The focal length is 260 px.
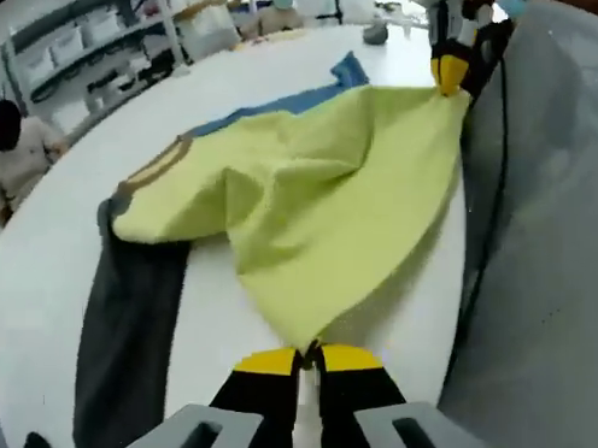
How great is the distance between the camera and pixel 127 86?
1.72 metres

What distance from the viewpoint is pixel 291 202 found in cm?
19.1

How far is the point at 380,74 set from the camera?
18.44 inches

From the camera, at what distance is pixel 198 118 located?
436mm

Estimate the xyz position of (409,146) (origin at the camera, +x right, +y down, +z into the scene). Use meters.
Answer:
(0.107, -0.077, 0.227)

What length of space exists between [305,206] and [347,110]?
110 millimetres

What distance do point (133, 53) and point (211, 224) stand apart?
3108mm

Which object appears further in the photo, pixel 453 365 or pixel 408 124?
pixel 408 124

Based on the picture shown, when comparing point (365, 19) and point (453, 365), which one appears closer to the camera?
point (453, 365)

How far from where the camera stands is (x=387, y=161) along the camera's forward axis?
0.736 ft

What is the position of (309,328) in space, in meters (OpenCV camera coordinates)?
(0.005, 0.055, 0.128)

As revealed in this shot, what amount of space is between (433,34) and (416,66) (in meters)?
0.35

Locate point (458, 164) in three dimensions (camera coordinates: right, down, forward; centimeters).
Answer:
(17.4, -6.7, 23.6)

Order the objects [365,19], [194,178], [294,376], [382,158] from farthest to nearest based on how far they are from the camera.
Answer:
1. [365,19]
2. [194,178]
3. [382,158]
4. [294,376]

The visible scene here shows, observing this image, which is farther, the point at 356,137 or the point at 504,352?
the point at 356,137

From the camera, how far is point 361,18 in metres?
2.42

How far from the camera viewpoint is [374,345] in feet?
0.47

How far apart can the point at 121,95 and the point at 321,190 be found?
2.36 meters

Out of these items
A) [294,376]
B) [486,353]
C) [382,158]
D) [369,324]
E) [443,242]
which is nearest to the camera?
[294,376]

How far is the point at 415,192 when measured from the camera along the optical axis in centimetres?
19.7

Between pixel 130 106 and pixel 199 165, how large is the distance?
0.83m

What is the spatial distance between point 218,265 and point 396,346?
0.478 ft

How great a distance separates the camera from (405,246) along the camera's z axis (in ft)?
0.55
